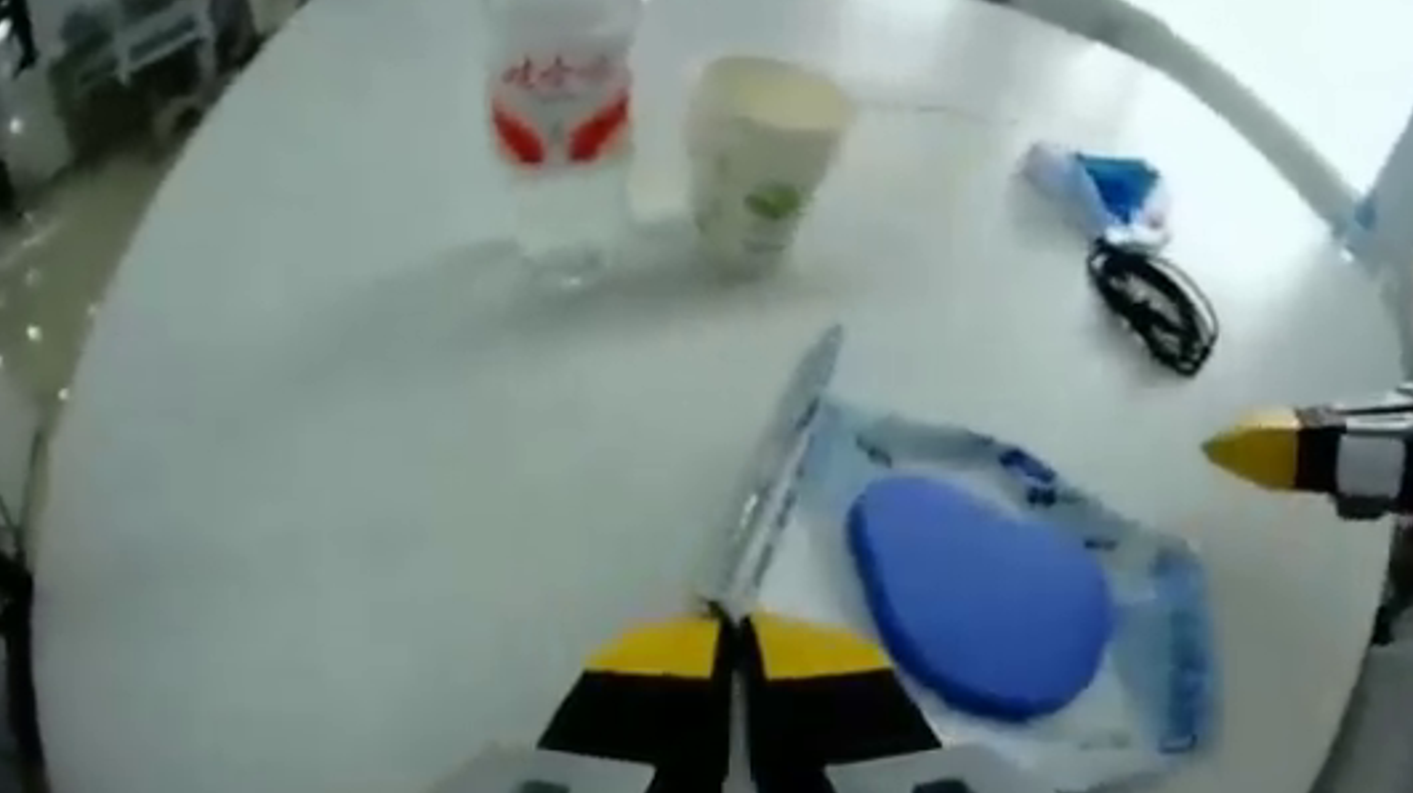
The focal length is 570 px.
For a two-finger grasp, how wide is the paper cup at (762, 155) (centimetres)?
Approximately 5.5cm

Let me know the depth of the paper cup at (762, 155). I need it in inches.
Approximately 7.6in

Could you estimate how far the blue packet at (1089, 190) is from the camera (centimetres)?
Approximately 32.5cm

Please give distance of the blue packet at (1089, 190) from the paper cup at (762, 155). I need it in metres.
Approximately 0.280m

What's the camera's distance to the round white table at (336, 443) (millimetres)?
Approximately 163mm

